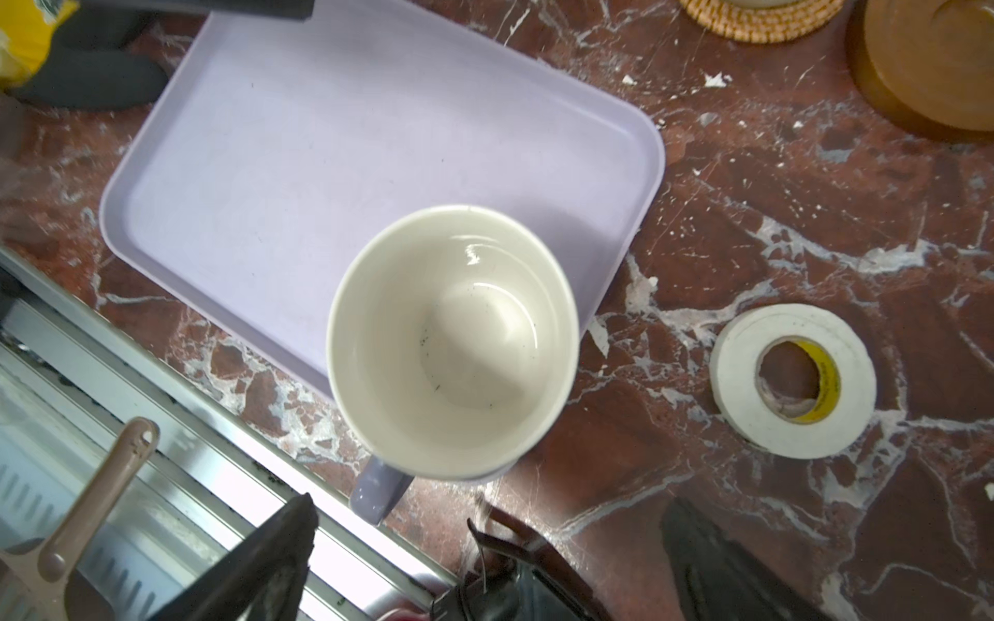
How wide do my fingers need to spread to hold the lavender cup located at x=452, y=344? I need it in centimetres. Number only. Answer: 8.6
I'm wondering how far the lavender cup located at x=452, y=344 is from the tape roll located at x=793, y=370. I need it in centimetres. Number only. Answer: 18.4
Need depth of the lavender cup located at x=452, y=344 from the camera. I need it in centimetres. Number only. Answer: 20.0
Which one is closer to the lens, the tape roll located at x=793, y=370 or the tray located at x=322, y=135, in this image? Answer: tape roll
